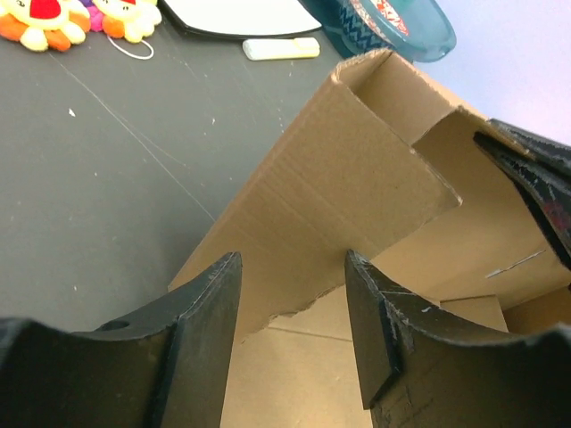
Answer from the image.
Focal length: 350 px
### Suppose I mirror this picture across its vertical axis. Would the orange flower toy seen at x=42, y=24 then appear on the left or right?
Right.

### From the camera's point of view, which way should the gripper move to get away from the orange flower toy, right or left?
Right.

